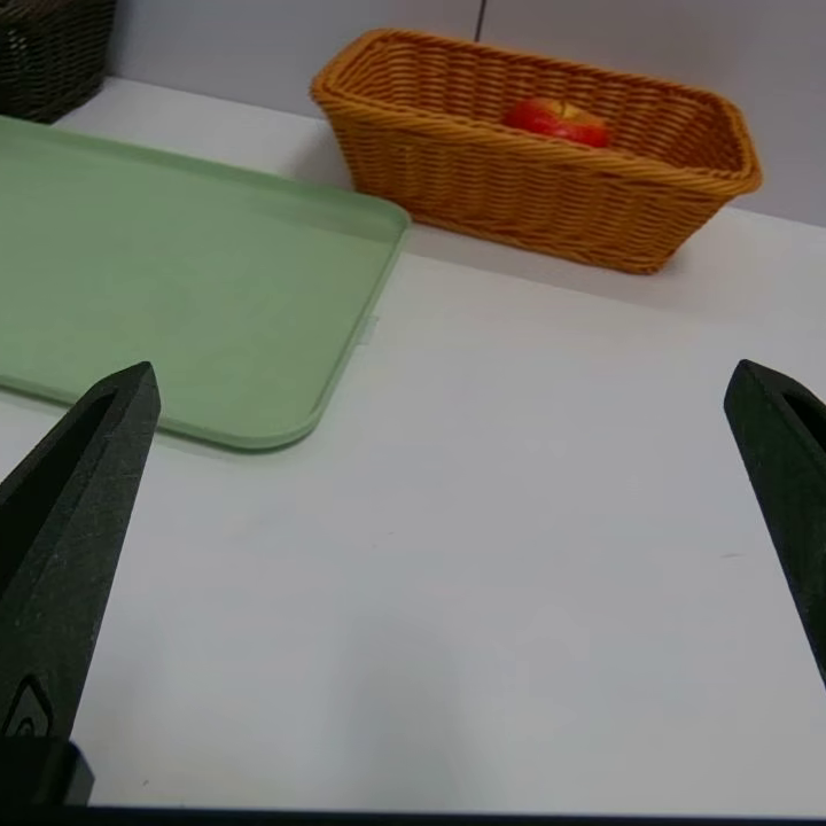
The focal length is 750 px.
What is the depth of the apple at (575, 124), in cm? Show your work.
Real span ≈ 6.8 cm
Opposite edges: (512, 109), (609, 133)
Apparent span = √((609 - 512)² + (133 - 109)²) = 100 px
Distance from the camera = focal length · real span / apparent span = 750 · 6.8 / 100 = 51.0 cm
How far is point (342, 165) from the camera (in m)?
0.594
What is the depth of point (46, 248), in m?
0.450
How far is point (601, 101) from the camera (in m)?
0.582
